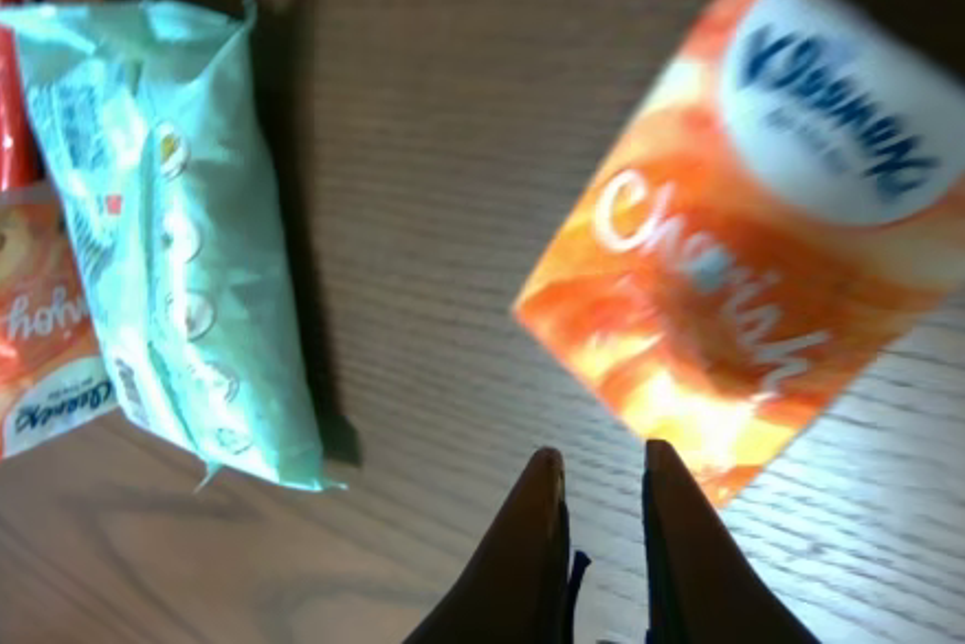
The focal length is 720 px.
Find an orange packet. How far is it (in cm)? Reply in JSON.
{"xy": [818, 183], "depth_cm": 10.0}
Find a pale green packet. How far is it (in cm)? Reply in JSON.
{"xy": [135, 64], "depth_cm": 16.4}
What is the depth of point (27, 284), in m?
0.192
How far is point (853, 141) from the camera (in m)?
0.097
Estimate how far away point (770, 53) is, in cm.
10.0
